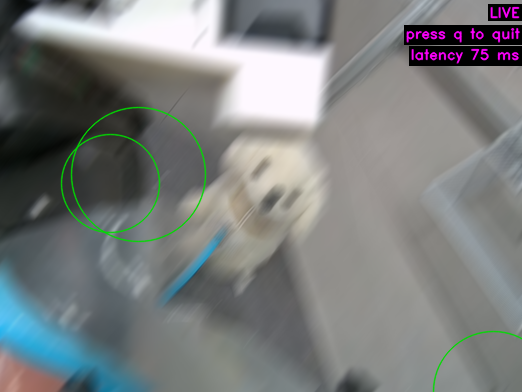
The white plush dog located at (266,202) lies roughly 28.9 cm from the fingertips.
